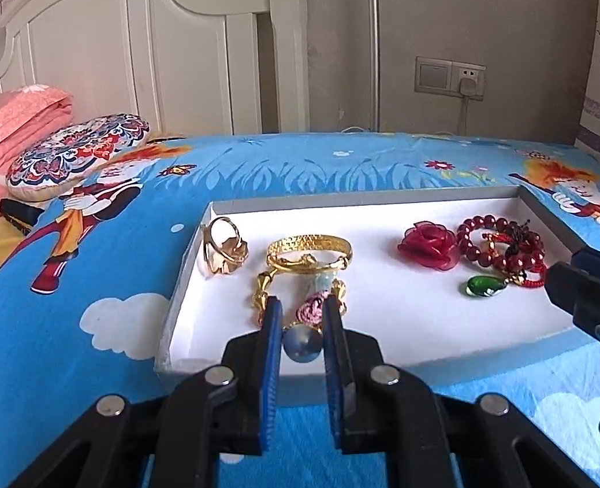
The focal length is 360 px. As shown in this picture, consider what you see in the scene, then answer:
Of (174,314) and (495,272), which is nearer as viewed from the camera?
(174,314)

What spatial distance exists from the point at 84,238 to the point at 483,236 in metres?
0.368

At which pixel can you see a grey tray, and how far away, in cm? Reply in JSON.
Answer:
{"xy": [477, 356], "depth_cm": 15.4}

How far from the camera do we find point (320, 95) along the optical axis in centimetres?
84.1

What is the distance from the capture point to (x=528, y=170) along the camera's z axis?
16.08 inches

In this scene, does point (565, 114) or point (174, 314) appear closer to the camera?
point (174, 314)

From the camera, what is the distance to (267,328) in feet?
0.341

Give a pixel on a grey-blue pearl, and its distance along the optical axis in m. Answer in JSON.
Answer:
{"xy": [302, 342], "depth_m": 0.119}

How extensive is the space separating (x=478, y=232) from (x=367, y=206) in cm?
10.2

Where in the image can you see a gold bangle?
(310, 249)

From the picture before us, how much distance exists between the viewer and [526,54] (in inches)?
25.25

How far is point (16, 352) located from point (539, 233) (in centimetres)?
43.1

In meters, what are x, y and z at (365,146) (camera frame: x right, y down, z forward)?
(0.091, -0.134, 0.474)

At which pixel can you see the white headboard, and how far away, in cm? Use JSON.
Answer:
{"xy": [142, 48], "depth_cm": 83.5}

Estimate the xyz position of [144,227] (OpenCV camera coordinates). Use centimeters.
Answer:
(-15.1, -1.4, 32.2)

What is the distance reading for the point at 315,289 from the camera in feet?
0.725

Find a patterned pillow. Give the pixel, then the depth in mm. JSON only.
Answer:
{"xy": [79, 155], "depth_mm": 596}

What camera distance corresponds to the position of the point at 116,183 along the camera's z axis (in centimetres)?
40.1

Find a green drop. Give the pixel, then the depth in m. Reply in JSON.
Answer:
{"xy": [483, 287], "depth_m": 0.222}

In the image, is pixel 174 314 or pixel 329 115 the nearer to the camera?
pixel 174 314

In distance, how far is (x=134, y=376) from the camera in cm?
18.4

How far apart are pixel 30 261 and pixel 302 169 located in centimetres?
32.4

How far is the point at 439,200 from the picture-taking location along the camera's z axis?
0.984ft
